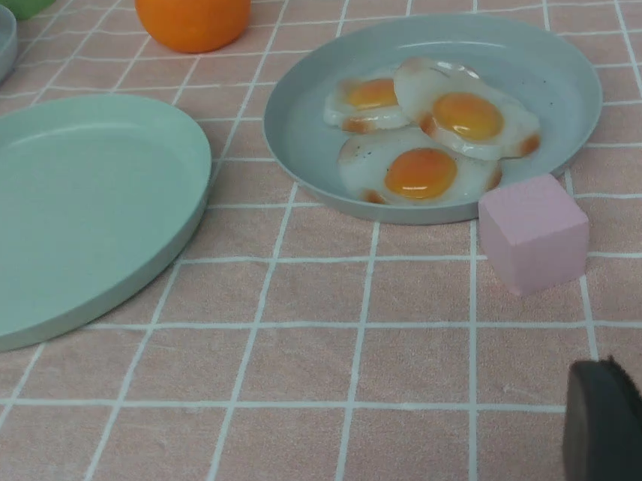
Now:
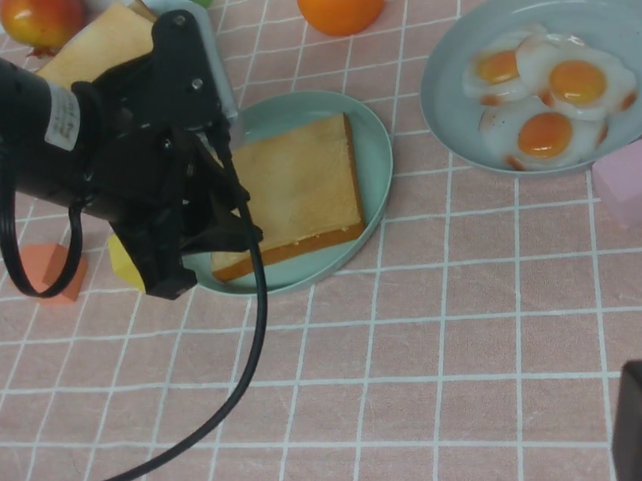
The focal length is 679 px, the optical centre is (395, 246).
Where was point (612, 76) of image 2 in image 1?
[511, 115]
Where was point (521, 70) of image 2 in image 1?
[399, 93]
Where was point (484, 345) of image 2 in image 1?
[287, 450]
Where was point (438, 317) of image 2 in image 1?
[225, 402]
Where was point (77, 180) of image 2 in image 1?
moved
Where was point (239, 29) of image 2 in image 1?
[62, 35]
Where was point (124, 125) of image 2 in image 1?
moved
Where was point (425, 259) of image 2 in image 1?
[226, 316]
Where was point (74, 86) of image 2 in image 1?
moved
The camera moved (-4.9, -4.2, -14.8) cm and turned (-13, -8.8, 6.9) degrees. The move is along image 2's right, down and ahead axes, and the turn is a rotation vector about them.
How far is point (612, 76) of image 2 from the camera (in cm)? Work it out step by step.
Same point in image 1: (511, 115)
Lens distortion: small
Without the rotation = (511, 115) rotated by (13, 8.8, -6.9) degrees = (607, -86)
Disparity in y = -86 - 76 = -162 px
Pixels from centre = -86 - 246 = -332 px
Depth = (focal length · move down - pixels from centre · move ahead) / disparity = (679 · (-4.2) - (-332) · (-14.8)) / (-162) = (-2851.8 - 4913.6) / (-162) = -7765.4 / (-162) = 47.9 cm
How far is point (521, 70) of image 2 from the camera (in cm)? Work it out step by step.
Same point in image 1: (399, 93)
Lens distortion: small
Without the rotation = (399, 93) rotated by (13, 8.8, -6.9) degrees = (479, -89)
Disparity in y = -89 - 70 = -159 px
Pixels from centre = -89 - 246 = -335 px
Depth = (focal length · move down - pixels from centre · move ahead) / disparity = (679 · (-4.2) - (-335) · (-14.8)) / (-159) = (-2851.8 - 4958) / (-159) = -7809.8 / (-159) = 49.1 cm
